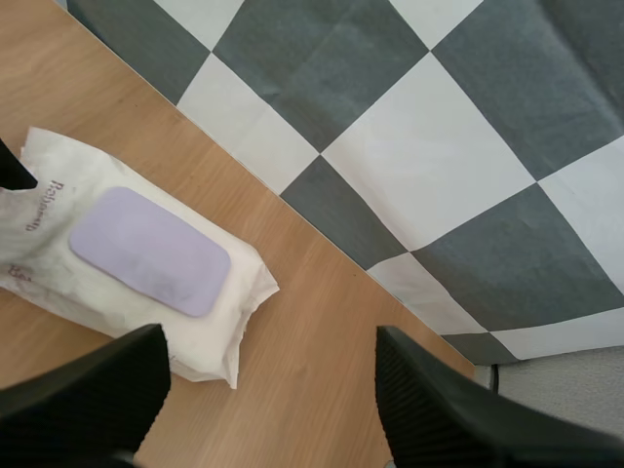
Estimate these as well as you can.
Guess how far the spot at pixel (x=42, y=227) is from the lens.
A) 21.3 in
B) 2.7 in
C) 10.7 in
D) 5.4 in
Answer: C
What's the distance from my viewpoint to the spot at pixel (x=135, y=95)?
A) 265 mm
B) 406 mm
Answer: B
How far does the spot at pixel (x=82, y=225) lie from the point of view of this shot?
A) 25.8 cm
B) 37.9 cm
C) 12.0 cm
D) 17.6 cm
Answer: A
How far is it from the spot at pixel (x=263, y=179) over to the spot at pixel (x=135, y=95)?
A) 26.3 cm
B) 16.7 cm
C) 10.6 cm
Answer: B
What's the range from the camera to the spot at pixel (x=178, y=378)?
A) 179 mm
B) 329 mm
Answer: B
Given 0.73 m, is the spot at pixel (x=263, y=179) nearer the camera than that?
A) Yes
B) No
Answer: A
